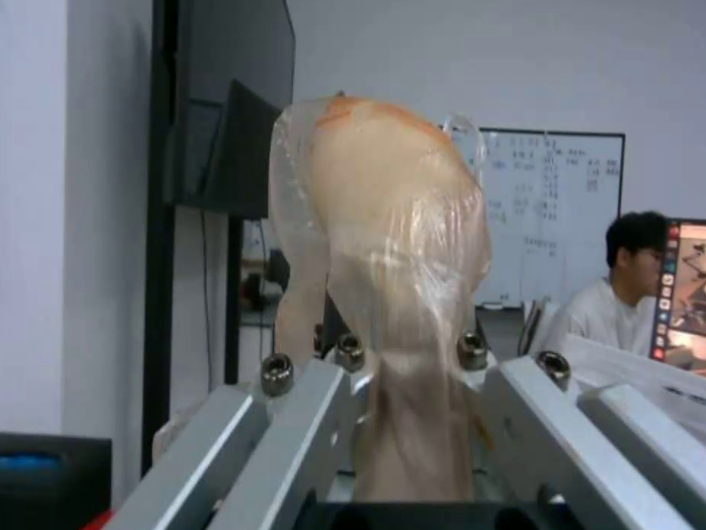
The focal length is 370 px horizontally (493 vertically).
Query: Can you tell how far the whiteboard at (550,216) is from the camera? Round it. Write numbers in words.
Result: two hundred seventy-five centimetres
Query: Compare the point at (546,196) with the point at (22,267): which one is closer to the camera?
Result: the point at (22,267)
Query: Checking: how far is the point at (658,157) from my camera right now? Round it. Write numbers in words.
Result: two hundred seventy-one centimetres
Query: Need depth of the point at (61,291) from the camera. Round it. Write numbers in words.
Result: sixty-two centimetres
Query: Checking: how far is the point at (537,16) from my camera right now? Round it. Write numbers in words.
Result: two hundred seventy-three centimetres
